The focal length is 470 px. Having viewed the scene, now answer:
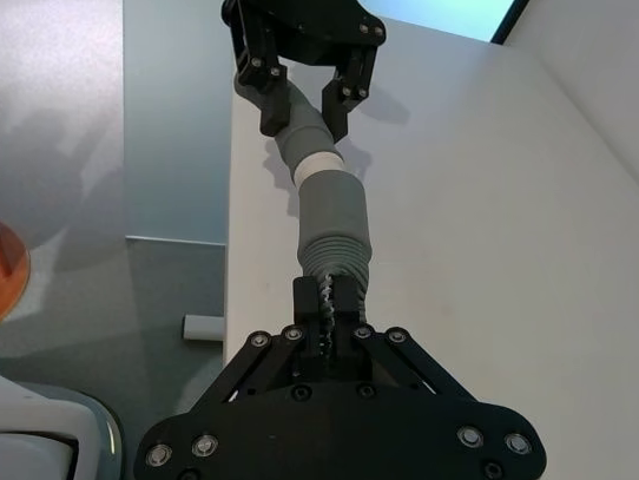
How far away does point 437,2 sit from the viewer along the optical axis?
2.987 feet

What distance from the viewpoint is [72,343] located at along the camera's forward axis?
1.163 metres

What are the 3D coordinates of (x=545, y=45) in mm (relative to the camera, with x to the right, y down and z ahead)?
(418, -361, 853)

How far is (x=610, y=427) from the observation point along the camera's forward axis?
0.376 m

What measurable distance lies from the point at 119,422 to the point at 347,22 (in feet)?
3.528

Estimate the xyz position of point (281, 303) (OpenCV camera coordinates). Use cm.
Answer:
(-2.9, 4.8, 35.5)

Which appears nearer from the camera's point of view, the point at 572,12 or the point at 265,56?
the point at 265,56

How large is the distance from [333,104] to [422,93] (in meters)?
0.401

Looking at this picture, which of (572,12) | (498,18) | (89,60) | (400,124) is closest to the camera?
(400,124)

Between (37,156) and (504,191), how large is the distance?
1556mm

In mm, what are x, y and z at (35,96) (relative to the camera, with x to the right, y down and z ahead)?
(-1084, -550, 1709)

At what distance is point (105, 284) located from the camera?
1295 mm

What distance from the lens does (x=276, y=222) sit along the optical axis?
40.9cm

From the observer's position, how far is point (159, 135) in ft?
3.718

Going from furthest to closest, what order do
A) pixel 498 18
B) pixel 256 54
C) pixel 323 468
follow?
1. pixel 498 18
2. pixel 256 54
3. pixel 323 468

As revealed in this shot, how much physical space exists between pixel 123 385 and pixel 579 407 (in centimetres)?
104.4

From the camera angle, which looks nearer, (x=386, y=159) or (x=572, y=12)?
(x=386, y=159)

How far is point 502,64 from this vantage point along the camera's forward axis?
2.508ft

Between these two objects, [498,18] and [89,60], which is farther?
[89,60]

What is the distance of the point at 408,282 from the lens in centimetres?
41.5

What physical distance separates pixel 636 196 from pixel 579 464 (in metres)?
0.405

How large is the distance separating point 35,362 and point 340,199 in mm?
1200

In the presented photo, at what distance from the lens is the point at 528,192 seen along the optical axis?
54.8 centimetres
